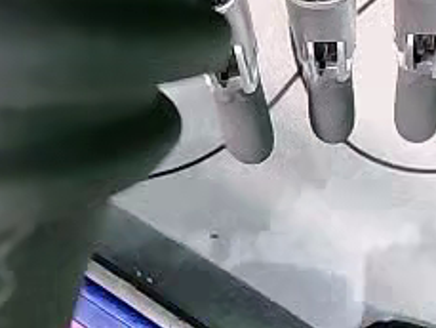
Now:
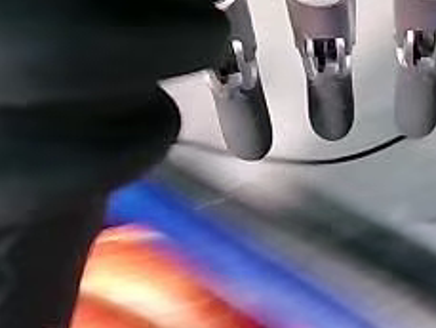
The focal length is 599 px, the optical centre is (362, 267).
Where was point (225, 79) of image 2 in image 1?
on the gripper
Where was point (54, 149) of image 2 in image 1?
on the gripper
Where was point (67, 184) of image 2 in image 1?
on the gripper
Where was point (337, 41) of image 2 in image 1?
on the gripper
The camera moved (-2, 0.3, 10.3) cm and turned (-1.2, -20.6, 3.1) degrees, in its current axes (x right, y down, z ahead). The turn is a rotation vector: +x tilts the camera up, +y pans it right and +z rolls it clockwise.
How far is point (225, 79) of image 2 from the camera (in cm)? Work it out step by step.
In image 1: it moves with the camera, so can't triangulate
Estimated depth ~ 15.3 cm
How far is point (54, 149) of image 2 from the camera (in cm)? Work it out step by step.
In image 1: it moves with the camera, so can't triangulate
Estimated depth ~ 5.0 cm
